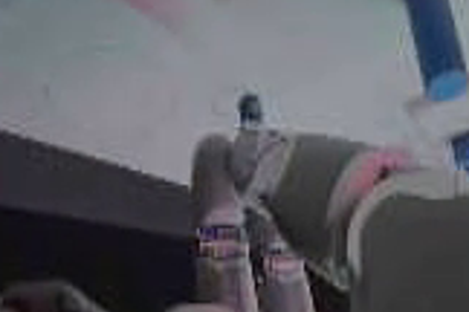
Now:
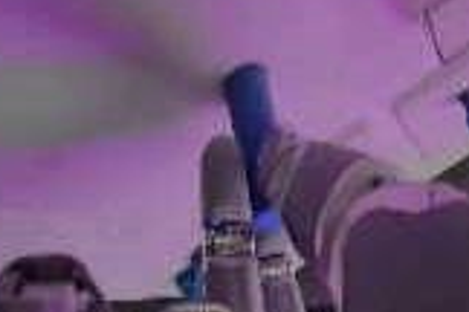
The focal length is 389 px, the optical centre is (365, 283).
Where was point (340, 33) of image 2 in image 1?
out of view
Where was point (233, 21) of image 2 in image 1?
out of view
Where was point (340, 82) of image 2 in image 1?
out of view
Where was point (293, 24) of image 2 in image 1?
out of view
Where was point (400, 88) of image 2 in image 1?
out of view
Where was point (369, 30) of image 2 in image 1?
out of view
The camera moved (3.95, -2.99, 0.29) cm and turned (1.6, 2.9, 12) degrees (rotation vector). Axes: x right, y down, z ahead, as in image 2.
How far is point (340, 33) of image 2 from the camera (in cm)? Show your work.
Match in image 1: out of view, so can't triangulate
Depth by eye: about 14.4 cm
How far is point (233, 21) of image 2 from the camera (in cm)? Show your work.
Match in image 1: out of view, so can't triangulate
Depth by eye: about 11.4 cm
